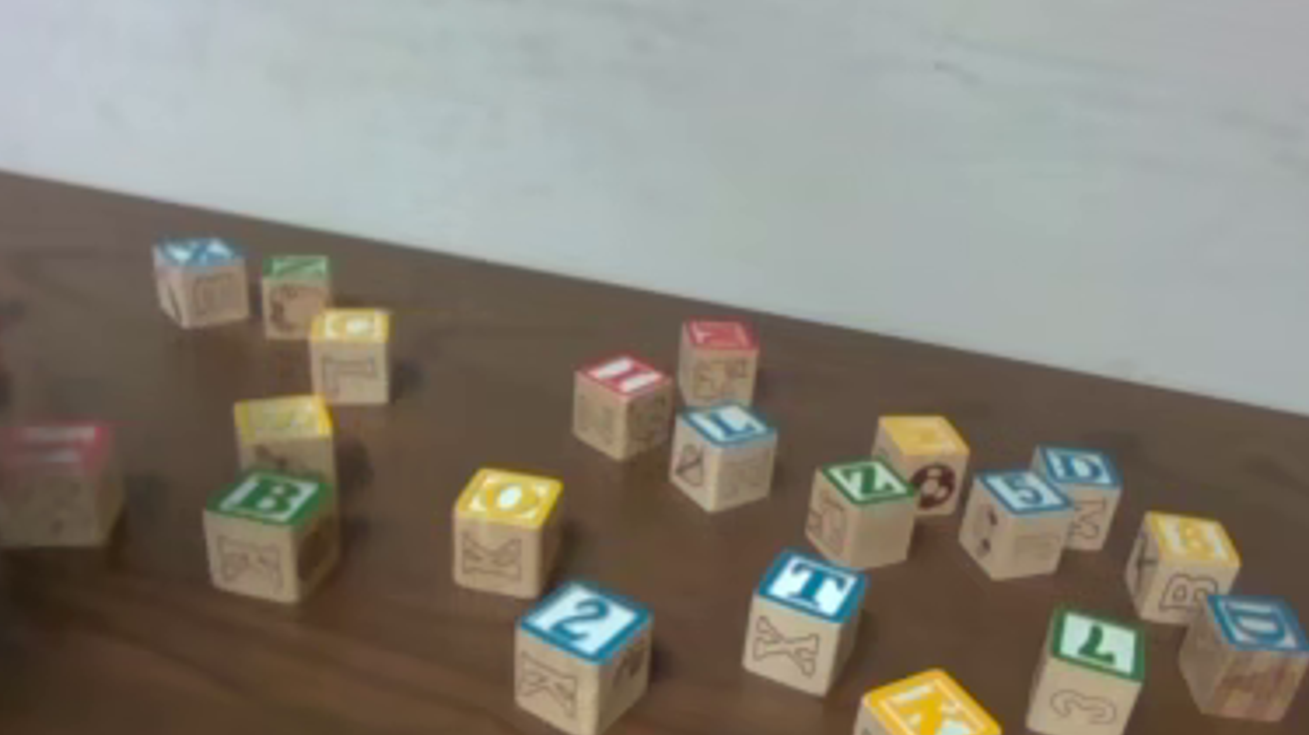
Query: Please work out how wide the cube @ (803, 621) is.
Result: 33 millimetres
